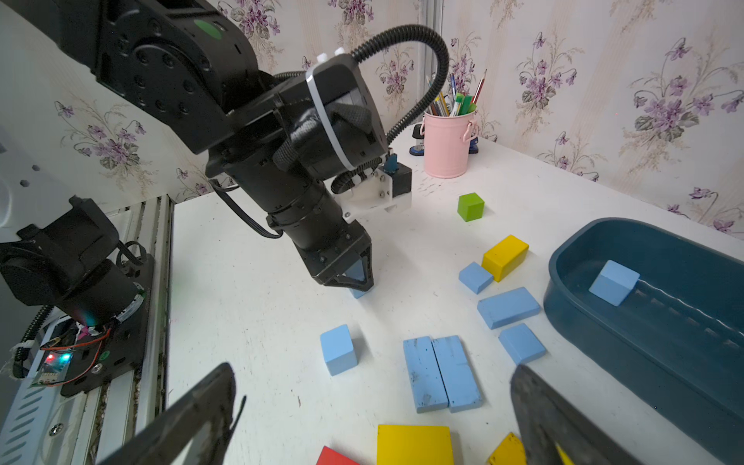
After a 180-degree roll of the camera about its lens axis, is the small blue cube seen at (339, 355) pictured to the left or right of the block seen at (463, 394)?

Right

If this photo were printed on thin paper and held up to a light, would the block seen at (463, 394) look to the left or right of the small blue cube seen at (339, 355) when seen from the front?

Right

